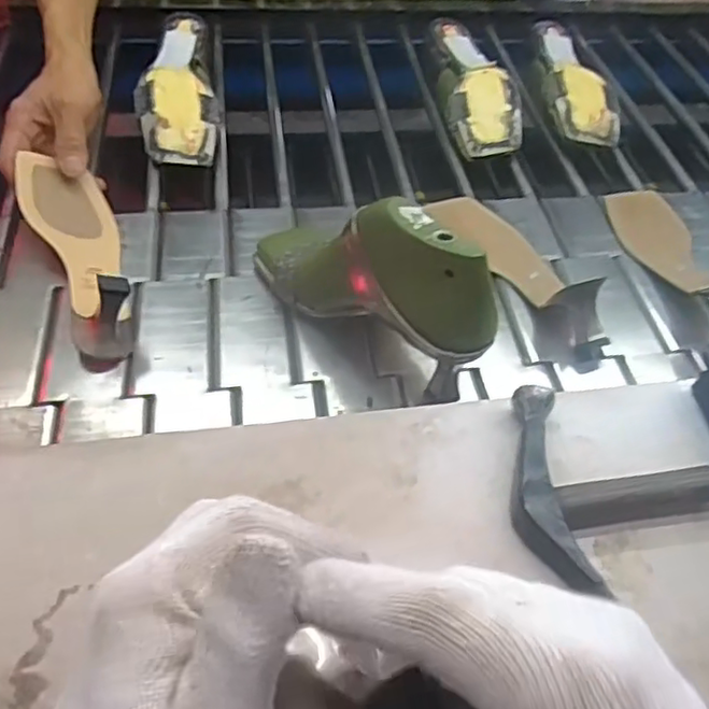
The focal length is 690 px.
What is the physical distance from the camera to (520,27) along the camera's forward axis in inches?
38.92

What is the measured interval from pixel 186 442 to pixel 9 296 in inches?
10.20

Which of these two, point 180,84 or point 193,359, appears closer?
point 193,359

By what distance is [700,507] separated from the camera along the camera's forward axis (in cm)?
42.4

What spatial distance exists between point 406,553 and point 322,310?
9.37 inches

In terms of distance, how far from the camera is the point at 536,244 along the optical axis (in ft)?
2.270

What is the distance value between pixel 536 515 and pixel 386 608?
218mm

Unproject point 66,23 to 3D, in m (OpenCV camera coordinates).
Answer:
(-0.279, -0.321, 0.691)

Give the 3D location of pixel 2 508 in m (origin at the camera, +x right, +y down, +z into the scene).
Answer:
(-0.201, 0.088, 0.403)

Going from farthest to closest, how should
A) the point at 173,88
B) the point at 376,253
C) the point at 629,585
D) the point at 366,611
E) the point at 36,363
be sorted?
the point at 173,88
the point at 36,363
the point at 376,253
the point at 629,585
the point at 366,611

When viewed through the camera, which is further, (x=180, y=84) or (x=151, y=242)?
(x=180, y=84)

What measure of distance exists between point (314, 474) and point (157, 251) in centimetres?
30.9

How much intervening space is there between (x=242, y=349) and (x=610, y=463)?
0.959 ft

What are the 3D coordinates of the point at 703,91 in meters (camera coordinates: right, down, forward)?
(0.470, -0.354, 0.930)

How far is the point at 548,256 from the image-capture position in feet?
2.203

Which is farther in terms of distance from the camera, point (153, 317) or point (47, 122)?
point (47, 122)

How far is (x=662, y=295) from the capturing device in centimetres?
64.1

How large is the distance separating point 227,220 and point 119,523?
354mm

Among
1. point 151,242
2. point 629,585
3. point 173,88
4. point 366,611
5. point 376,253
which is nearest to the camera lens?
point 366,611

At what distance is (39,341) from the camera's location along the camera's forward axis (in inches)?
22.04

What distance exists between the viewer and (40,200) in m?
0.616

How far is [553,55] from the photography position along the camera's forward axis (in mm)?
826

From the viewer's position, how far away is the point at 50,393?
0.526 meters
